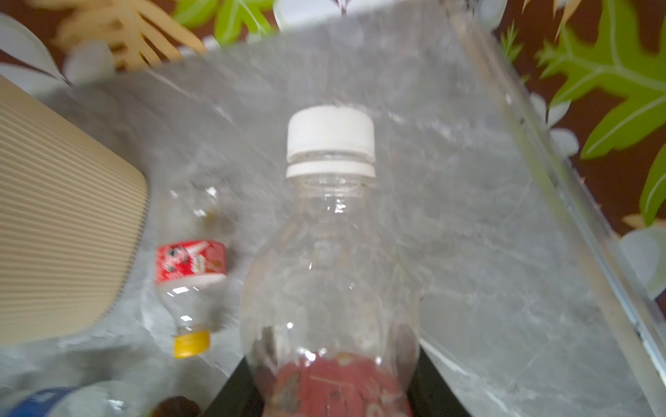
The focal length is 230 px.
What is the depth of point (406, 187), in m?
0.279
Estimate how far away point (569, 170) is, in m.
0.302
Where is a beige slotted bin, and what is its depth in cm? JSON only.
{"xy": [73, 193], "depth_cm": 22.1}
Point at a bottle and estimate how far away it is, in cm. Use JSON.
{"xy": [190, 268], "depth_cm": 21.6}
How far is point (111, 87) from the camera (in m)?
0.386
